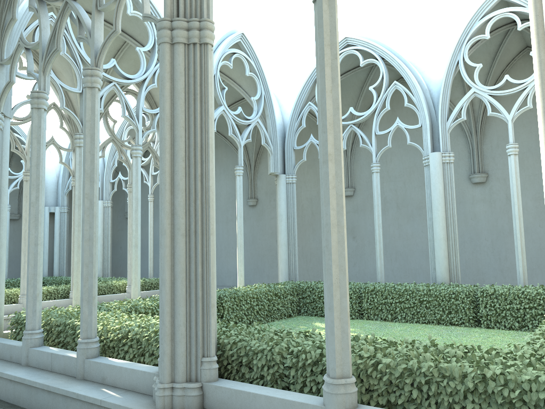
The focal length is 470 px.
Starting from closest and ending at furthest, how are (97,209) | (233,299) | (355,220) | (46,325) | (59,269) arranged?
1. (97,209)
2. (46,325)
3. (233,299)
4. (355,220)
5. (59,269)

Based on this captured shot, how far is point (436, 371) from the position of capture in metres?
3.50

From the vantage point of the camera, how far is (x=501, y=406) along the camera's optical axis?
3238 mm

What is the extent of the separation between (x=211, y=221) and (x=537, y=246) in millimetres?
12672

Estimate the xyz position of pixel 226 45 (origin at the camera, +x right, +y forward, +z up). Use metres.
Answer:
(-1.19, 12.36, 4.17)

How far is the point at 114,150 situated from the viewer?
1962 centimetres

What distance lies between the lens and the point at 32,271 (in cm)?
632

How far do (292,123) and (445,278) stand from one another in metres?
6.28

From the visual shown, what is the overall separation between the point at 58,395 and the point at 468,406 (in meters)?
4.19

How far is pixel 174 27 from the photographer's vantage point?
4639mm

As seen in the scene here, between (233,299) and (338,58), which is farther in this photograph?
(233,299)

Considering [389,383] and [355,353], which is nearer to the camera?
[389,383]

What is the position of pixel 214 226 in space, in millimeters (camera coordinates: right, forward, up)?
(-596, 4829, -226)

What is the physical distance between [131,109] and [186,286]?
252 inches

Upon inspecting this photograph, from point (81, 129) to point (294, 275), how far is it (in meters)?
7.45

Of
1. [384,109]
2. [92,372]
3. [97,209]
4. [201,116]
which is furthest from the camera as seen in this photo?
[384,109]

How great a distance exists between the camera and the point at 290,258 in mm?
13963

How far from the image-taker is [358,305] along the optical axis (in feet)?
37.9

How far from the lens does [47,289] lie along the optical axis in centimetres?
1327

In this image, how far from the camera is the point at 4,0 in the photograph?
750 cm

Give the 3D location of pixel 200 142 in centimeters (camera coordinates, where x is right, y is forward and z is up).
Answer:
(-70, 457, 60)

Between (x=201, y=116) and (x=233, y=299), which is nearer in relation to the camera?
(x=201, y=116)

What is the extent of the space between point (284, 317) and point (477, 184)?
7745 millimetres
